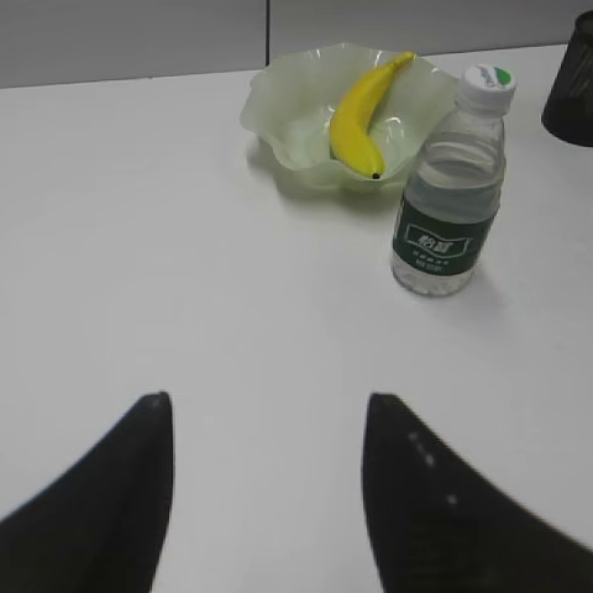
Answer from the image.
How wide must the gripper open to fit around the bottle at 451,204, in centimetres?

Around 5.9 cm

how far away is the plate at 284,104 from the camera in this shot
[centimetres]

Around 60.5 cm

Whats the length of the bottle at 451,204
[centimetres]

Around 17.1 cm

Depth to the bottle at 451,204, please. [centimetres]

Around 39.9 cm

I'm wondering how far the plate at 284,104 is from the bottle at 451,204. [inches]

Around 10.2 in

